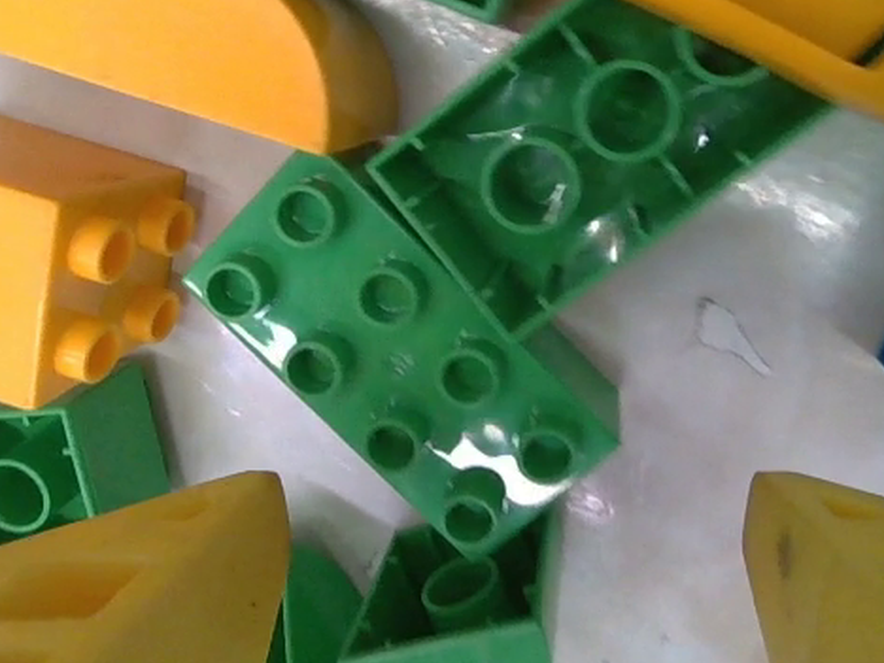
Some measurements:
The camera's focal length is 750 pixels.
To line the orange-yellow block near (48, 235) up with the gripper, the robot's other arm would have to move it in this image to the right.
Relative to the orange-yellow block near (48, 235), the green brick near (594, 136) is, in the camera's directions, 7 cm to the right, 1 cm up and 0 cm back.
